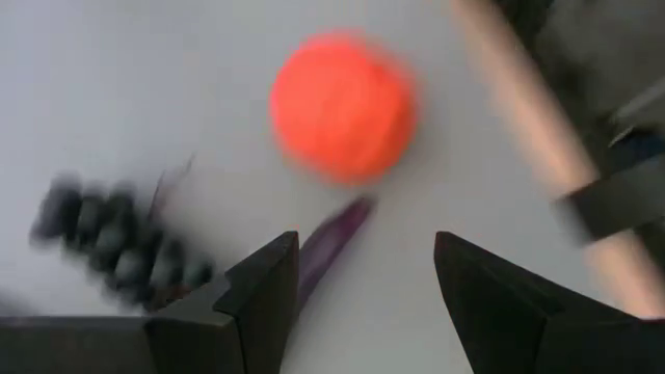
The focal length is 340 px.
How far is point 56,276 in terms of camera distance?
0.274m

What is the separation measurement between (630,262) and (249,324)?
0.178m

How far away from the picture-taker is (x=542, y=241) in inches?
6.56

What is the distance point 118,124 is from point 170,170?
0.078 metres

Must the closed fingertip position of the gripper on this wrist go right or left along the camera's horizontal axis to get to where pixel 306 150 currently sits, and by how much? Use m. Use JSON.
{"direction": "left", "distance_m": 0.024}

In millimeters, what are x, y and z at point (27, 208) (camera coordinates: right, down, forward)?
(-279, 16, 303)

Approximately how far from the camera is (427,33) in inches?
8.16

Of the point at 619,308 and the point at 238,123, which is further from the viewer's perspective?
the point at 238,123

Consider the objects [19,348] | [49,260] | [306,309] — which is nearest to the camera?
[19,348]

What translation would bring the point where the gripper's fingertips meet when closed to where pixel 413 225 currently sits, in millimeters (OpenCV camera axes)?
(33, 1, 79)

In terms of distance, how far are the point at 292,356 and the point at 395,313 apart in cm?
6.7

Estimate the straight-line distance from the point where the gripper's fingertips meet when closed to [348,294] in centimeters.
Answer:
9.2

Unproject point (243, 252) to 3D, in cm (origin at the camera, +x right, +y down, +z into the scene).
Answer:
(-6.0, 4.1, 22.0)

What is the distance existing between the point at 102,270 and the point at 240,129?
12.4 centimetres

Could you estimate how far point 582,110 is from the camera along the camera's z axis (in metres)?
0.174

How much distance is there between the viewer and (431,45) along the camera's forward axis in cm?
20.5

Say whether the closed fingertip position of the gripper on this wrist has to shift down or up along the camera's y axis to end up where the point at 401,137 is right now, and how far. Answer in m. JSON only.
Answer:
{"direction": "up", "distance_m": 0.044}

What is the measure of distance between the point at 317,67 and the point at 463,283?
0.367ft

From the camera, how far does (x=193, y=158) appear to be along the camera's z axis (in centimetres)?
24.8

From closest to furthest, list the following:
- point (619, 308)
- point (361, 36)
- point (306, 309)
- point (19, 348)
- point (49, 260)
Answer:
point (19, 348) → point (619, 308) → point (306, 309) → point (361, 36) → point (49, 260)

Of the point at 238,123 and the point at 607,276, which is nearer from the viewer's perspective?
the point at 607,276

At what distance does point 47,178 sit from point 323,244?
277mm

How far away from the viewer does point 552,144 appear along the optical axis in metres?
0.174

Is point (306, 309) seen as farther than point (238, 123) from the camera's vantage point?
No

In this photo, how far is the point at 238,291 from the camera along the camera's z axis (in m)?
0.066

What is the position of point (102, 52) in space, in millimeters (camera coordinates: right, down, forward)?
(-214, -127, 307)

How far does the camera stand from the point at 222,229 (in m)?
0.228
